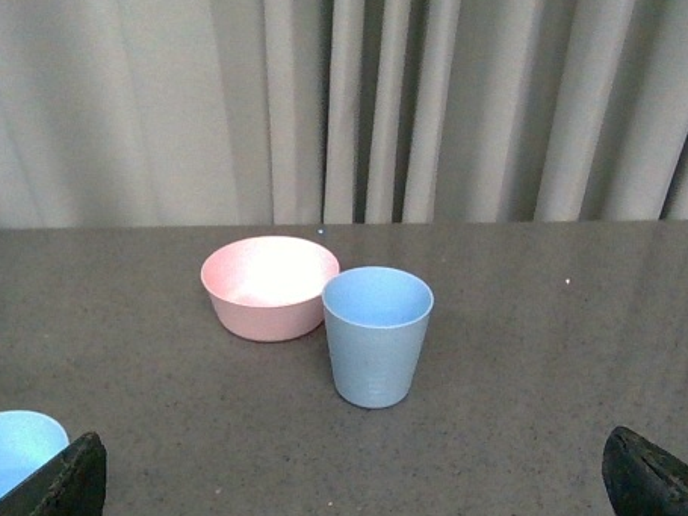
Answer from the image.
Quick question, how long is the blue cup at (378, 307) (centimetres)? 10.2 centimetres
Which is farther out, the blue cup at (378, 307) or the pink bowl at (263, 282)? the pink bowl
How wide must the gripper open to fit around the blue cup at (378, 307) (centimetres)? 6.7 centimetres
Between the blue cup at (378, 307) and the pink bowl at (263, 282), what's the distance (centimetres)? 15.6 centimetres
